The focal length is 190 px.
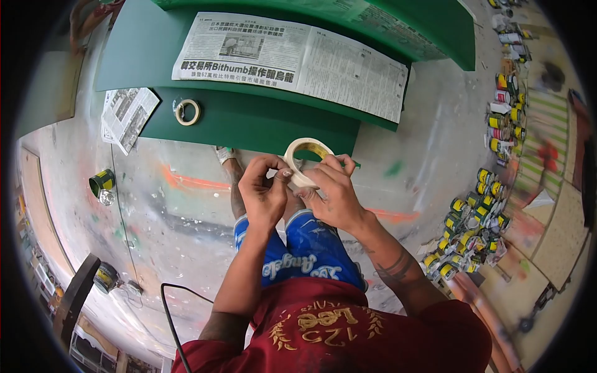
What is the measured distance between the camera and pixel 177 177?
1043 mm

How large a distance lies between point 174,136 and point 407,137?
4.640 ft

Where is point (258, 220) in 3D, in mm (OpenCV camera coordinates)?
(-79, 61, 307)

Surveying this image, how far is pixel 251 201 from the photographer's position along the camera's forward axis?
30.2cm

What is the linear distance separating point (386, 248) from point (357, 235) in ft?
0.231

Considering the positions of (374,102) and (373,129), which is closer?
(374,102)

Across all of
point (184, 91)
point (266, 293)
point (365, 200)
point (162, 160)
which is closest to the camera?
point (266, 293)

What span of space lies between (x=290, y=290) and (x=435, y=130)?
151.6 cm

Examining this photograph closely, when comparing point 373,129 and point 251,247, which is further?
point 373,129

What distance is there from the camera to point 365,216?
339 mm

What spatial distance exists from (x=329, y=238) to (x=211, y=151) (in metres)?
0.858

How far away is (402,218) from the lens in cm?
154.8

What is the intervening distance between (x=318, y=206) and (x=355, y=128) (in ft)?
1.630

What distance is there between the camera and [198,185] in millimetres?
1087

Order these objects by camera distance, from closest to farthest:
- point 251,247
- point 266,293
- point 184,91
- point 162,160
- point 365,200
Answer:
point 251,247 → point 266,293 → point 184,91 → point 162,160 → point 365,200

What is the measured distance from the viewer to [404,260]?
1.131ft

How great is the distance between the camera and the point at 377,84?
0.457 m

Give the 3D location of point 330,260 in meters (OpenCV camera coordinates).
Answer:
(0.067, 0.218, 0.510)

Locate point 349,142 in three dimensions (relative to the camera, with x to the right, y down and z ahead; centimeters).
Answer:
(17.6, -16.6, 74.9)

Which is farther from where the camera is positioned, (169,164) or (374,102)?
(169,164)

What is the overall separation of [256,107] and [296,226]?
17.86 inches

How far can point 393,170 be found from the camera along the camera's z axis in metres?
1.315

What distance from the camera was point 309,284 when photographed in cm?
42.9
